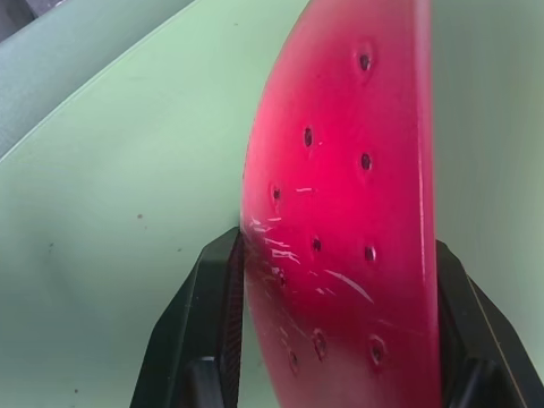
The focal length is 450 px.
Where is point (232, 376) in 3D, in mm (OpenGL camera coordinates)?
(-8, -35, -89)

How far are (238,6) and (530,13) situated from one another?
0.283ft

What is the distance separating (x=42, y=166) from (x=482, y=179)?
0.128 m

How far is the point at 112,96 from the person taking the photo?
11.9 cm

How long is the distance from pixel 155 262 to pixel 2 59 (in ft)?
0.212

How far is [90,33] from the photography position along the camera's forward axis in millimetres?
116

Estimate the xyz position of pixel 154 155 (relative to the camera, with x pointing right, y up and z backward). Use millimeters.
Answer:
(-32, 13, -124)

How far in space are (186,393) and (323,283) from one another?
3.9 cm

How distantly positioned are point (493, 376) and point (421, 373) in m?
0.013

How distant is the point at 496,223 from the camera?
5.58 inches

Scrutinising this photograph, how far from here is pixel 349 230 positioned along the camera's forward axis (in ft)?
0.298

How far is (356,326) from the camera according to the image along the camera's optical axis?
0.309 ft

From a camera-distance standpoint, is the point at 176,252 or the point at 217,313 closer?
the point at 217,313

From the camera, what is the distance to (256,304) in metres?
0.124

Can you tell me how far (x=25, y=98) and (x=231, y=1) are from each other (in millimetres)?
59

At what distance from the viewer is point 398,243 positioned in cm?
8.1

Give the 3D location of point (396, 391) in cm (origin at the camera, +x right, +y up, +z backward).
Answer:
(2.5, -3.8, -8.9)

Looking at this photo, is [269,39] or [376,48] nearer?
[376,48]

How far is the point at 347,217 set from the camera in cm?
9.1

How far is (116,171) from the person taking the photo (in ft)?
0.401

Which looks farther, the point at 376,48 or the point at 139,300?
the point at 139,300
